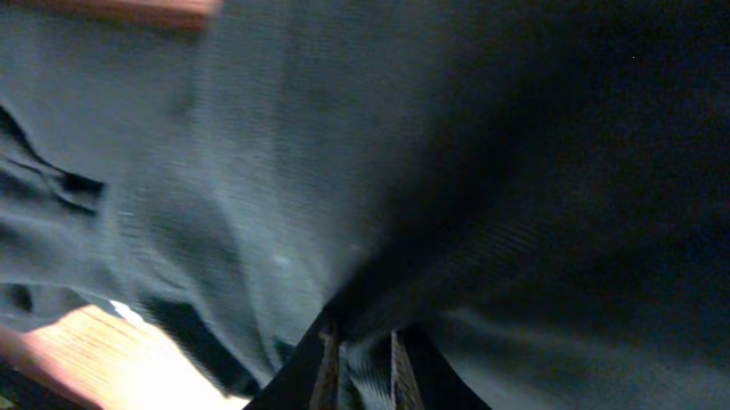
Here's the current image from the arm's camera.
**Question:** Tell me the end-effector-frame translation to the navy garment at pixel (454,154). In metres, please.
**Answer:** Right: 0.024 metres, up: 0.043 metres, forward: 0.020 metres.

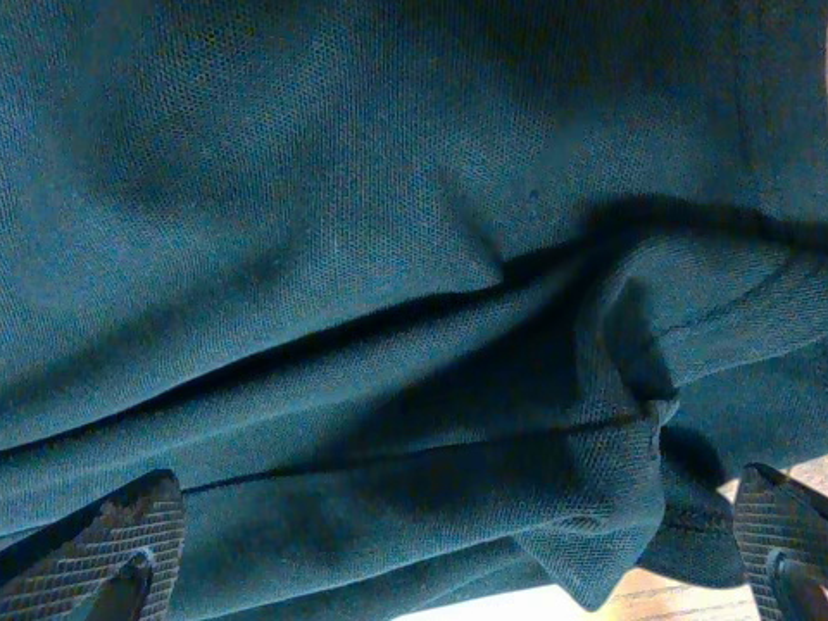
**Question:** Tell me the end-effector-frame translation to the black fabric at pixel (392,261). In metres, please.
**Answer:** Left: 0.014 metres, up: 0.028 metres, forward: 0.049 metres.

